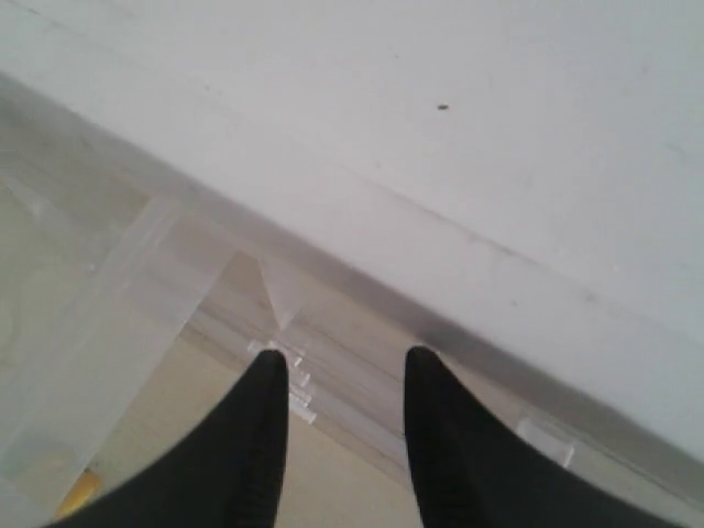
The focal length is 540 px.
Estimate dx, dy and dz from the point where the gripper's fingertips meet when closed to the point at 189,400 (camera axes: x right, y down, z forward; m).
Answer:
(-0.093, 0.060, 0.197)

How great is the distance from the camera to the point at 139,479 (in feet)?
0.232

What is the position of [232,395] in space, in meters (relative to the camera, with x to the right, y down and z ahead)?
(-0.021, 0.027, 0.095)

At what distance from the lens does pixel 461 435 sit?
0.081m

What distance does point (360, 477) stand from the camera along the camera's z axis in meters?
0.295

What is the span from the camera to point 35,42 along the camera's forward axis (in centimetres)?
12.4

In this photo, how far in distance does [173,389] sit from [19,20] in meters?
0.240

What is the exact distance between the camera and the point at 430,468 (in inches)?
3.68

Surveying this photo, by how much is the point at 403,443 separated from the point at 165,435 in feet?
0.440

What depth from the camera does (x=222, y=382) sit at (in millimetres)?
322

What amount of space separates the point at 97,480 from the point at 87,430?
0.029m

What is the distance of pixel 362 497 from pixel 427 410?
224 millimetres

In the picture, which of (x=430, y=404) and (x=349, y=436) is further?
(x=349, y=436)

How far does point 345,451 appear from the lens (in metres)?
0.302

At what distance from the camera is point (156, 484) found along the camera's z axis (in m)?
0.069

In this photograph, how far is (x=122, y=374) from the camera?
1.067ft

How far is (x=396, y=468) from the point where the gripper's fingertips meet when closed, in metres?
0.200

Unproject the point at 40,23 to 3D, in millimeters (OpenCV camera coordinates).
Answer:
(-70, -49, 123)

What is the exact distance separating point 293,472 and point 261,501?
22.7 cm

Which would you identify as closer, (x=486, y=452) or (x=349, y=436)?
(x=486, y=452)

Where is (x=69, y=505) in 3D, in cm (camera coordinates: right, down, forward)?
(-14.9, 14.0, 29.1)

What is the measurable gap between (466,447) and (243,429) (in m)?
0.034

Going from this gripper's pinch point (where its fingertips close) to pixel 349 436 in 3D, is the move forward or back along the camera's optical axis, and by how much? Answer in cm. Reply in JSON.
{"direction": "forward", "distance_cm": 18.2}
